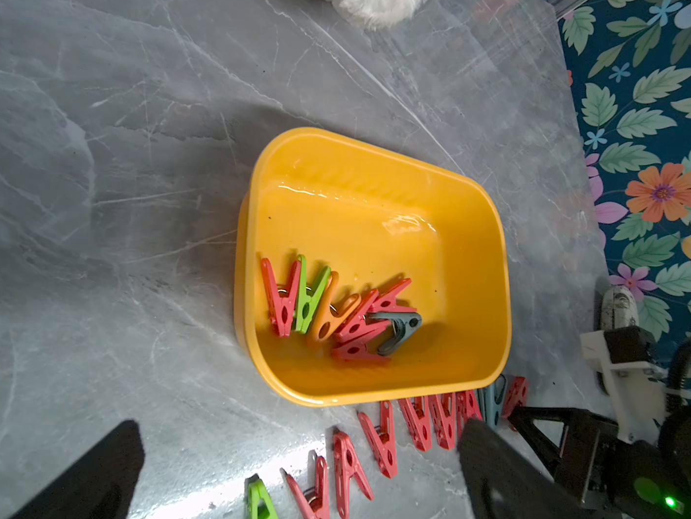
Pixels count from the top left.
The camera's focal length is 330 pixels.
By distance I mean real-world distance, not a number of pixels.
| distance pixel (269, 506) to pixel (571, 217) | 56.3 cm |
| pixel (52, 383) ↔ pixel (342, 450) distance | 19.8 cm |
| deeper object, pixel (375, 466) vs pixel (554, 452) | Pixel (554, 452) |
| distance camera to pixel (571, 217) | 55.4 cm |
